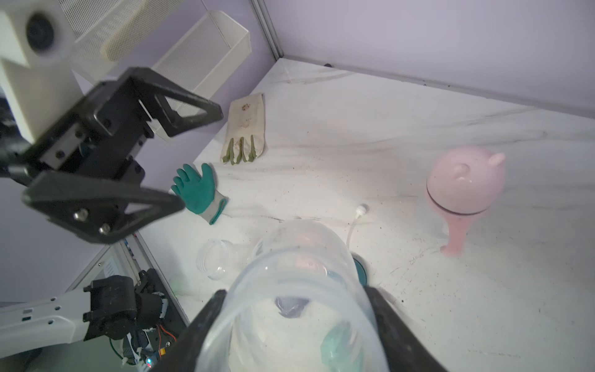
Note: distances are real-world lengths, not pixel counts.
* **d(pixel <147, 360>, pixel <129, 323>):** 0.102 m
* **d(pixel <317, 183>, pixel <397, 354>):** 0.415 m
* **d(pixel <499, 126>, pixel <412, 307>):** 0.355 m
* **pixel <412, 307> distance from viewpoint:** 0.324 m
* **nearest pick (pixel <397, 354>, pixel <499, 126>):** Pixel <397, 354>
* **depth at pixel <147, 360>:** 0.419 m
